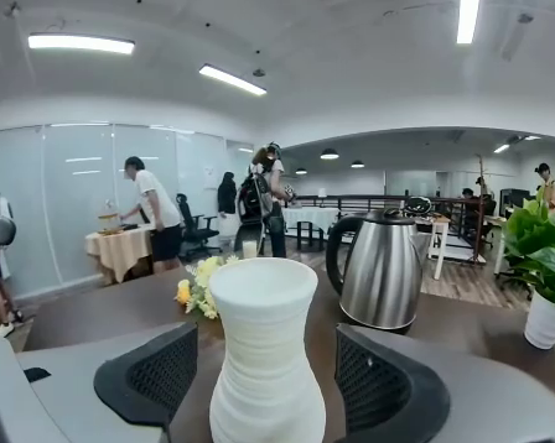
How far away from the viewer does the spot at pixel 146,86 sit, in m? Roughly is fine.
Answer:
2.5
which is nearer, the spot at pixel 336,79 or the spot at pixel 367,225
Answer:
spot at pixel 367,225
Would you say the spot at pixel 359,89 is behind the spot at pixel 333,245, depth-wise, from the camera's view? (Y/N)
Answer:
Y.
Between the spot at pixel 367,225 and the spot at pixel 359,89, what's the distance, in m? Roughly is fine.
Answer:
3.7
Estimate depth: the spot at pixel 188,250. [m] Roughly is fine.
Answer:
3.0
